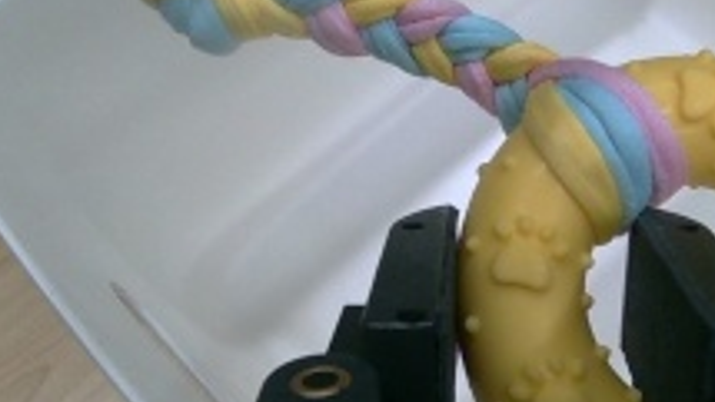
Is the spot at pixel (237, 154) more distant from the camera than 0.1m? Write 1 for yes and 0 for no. 1
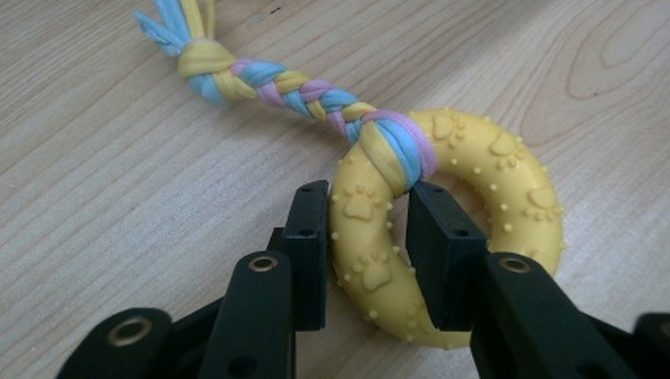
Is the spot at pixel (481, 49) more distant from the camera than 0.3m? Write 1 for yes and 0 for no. 0
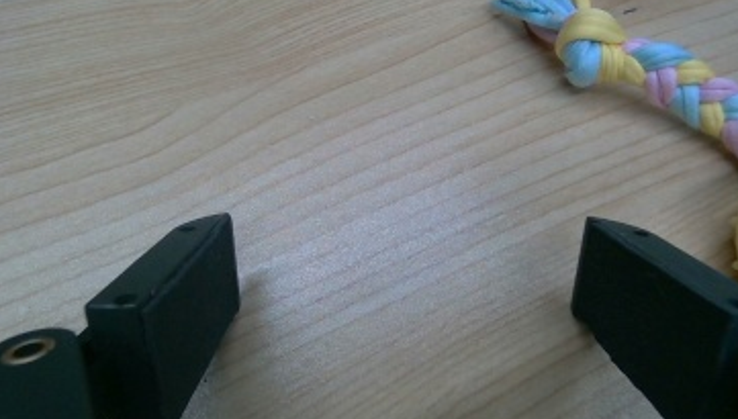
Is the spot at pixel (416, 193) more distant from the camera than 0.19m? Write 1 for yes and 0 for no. 0
